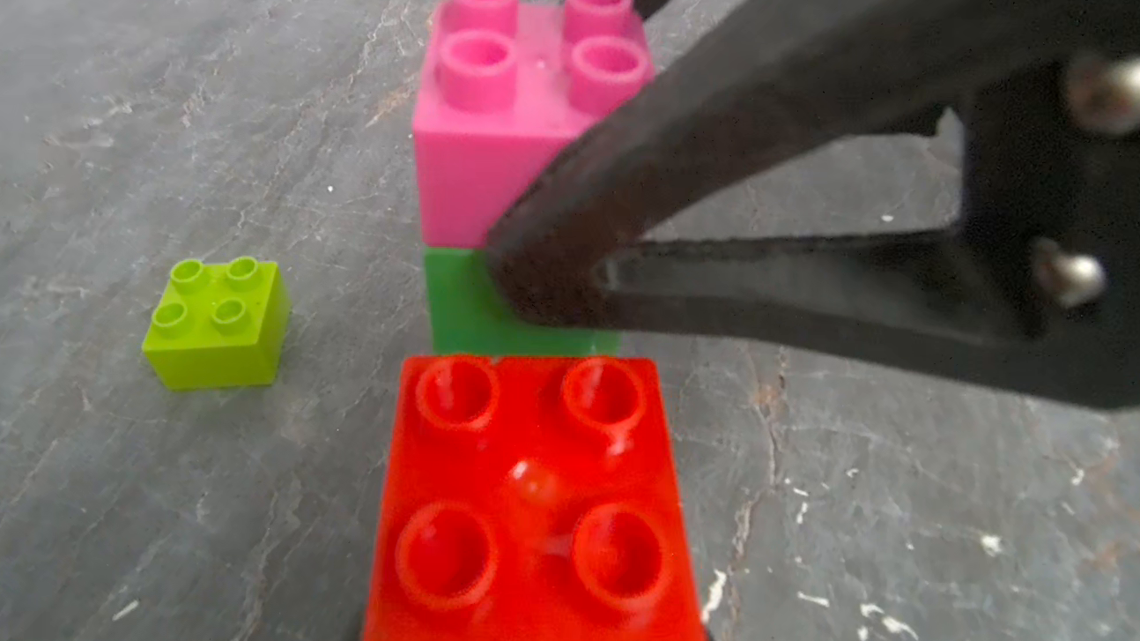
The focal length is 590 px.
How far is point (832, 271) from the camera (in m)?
0.078
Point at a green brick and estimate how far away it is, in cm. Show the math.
Pixel: (223, 315)
Endpoints: (214, 264), (218, 387)
Size in pixels = √((218 - 214)² + (387 - 264)²) = 123 px
Physical size ≈ 3.6 cm
Distance = focal length · physical size / size in pixels = 590 · 3.6 / 123 = 17.3 cm
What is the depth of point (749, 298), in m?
0.077
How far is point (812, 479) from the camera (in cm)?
16.7
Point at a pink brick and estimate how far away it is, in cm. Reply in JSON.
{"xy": [475, 152], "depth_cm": 7.3}
